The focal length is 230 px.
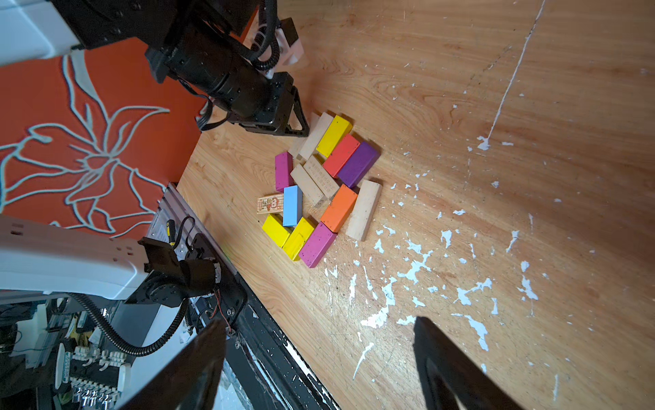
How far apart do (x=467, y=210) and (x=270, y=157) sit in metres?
0.326

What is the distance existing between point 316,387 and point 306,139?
0.339m

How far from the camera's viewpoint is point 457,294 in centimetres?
24.8

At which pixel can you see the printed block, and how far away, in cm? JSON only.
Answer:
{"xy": [270, 204], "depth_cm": 39.5}

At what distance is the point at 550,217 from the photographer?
220 mm

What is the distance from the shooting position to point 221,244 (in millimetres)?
464

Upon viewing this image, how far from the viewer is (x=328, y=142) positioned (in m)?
0.357

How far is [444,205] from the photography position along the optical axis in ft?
0.882

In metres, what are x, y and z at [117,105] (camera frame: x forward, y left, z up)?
(0.472, 0.419, 0.181)

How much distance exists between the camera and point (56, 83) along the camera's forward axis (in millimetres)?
406

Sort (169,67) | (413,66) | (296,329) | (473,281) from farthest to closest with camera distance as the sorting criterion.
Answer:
1. (296,329)
2. (413,66)
3. (473,281)
4. (169,67)

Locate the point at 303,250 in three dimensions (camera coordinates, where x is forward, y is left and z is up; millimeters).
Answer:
(343, 26, -70)

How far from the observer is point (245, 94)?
0.272 m

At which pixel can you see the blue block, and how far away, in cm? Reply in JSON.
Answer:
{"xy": [292, 205], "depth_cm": 36.8}

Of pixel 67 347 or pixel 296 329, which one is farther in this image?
pixel 67 347

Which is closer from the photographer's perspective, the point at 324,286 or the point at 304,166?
the point at 324,286

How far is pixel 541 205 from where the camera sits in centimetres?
22.5

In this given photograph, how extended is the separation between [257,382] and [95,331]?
22.92 inches

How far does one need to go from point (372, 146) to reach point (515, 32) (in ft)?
0.643
